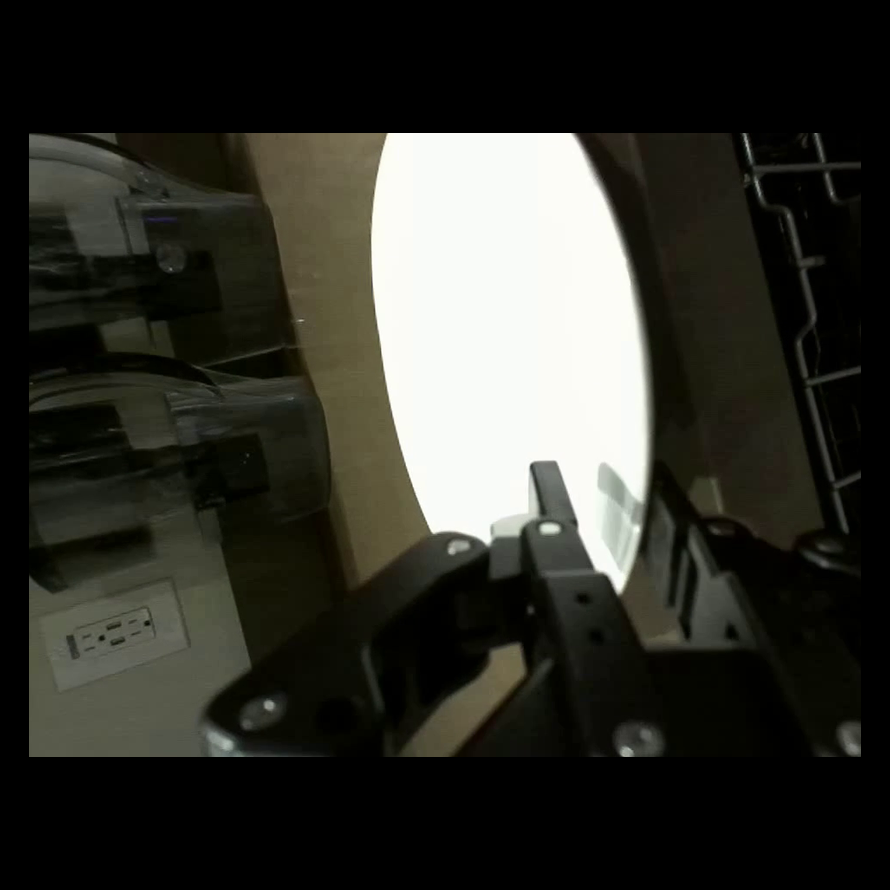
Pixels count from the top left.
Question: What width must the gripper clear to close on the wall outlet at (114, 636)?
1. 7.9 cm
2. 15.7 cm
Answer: 1

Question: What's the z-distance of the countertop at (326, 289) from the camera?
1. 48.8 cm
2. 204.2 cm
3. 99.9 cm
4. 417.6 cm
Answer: 1

